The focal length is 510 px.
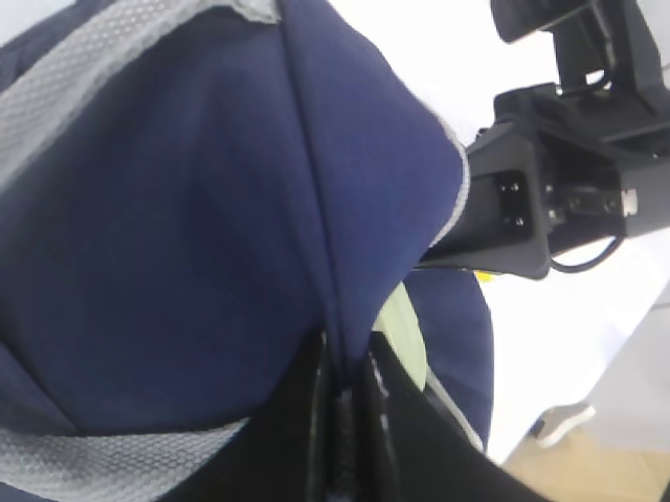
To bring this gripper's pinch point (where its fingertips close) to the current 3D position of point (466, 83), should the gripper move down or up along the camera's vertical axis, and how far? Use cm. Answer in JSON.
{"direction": "up", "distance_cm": 19.0}

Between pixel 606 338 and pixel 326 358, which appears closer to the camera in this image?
pixel 326 358

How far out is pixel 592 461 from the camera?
4.962 feet

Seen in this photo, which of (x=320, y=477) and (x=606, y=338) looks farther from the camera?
(x=606, y=338)

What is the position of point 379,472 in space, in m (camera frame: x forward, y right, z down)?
(0.068, 0.006, 0.031)

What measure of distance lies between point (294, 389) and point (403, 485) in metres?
0.031

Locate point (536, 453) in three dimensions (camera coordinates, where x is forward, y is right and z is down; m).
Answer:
(1.427, 0.553, 0.603)

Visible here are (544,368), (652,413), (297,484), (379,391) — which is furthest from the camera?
(652,413)

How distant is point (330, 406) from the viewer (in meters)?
0.092

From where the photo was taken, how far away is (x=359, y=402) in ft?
0.307

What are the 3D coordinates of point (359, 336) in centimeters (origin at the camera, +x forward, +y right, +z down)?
(11.3, 0.5, 2.3)

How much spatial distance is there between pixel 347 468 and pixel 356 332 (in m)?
0.030

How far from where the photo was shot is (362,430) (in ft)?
0.289

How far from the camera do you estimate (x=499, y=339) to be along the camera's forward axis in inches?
18.29

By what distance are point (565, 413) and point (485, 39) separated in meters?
1.195

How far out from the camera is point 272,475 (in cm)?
6.5

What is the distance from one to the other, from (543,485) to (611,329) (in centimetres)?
107.4

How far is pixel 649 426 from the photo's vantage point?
3.964 ft

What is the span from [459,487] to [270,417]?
0.031 meters

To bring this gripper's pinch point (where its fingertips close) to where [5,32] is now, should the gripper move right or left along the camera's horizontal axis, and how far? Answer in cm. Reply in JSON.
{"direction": "left", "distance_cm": 21.5}

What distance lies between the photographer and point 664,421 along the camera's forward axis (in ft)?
3.776

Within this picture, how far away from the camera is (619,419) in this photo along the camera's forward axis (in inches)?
50.14

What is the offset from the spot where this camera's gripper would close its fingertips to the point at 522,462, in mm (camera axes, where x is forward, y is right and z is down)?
(1277, 502, 580)

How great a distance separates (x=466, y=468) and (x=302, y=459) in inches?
0.84

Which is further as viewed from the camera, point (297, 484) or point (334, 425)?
point (334, 425)

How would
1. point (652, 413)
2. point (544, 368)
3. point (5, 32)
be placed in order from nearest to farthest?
point (5, 32) → point (544, 368) → point (652, 413)

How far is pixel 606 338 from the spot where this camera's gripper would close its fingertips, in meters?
0.509
